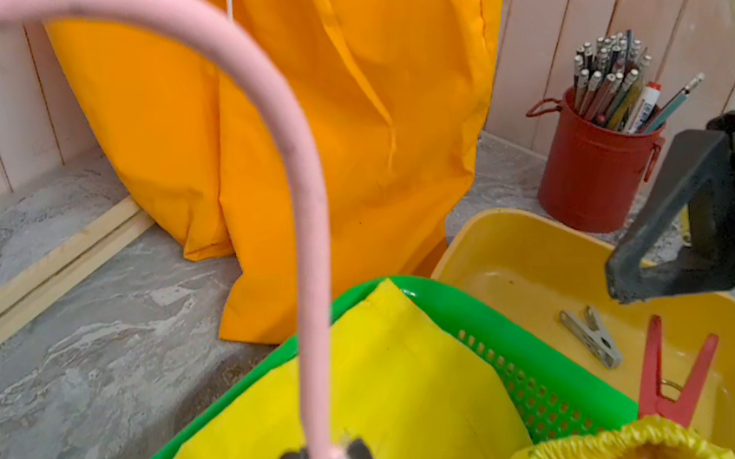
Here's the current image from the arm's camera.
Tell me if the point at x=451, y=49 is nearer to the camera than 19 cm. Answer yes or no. no
